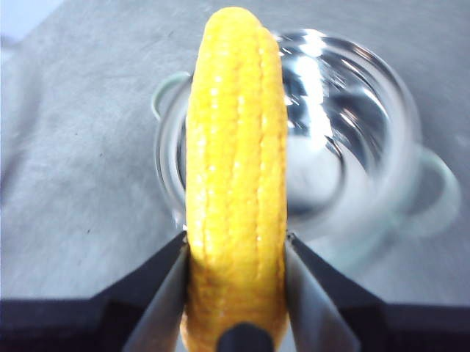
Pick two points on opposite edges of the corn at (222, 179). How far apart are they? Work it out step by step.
Actual size ≈ 3.4 cm
Edge pixels: (186, 179), (284, 179)
Apparent size = 284 - 186 = 98 px
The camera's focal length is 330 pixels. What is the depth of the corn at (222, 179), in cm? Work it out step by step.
Distance = focal length × actual size / apparent size = 330 × 3.4 / 98 = 11.4 cm
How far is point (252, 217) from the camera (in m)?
0.108
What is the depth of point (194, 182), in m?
0.111
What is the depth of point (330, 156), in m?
0.399
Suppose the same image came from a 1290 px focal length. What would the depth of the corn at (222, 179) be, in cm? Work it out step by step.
Distance = focal length × actual size / apparent size = 1290 × 3.4 / 98 = 44.8 cm
